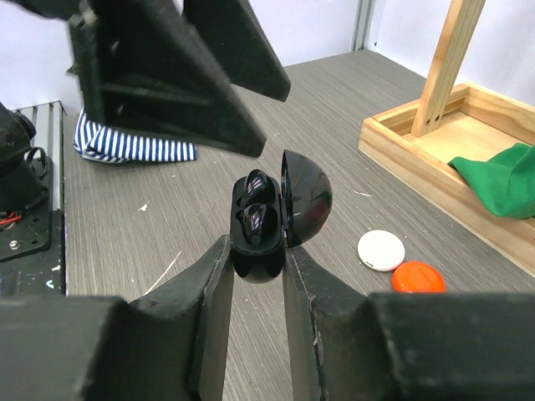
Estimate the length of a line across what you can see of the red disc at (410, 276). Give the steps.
Real size: about 4.9 cm
Endpoints: (391, 276), (442, 276)
Size in the image = 442 - 391 = 51 px
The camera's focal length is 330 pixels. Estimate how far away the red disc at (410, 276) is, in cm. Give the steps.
Depth = focal length * real size / size in the image = 330 * 4.9 / 51 = 31.7 cm
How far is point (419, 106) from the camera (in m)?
0.492
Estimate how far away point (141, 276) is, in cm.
35.8
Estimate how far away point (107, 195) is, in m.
0.455
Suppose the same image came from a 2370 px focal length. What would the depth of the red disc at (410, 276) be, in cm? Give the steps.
Depth = focal length * real size / size in the image = 2370 * 4.9 / 51 = 227.7 cm
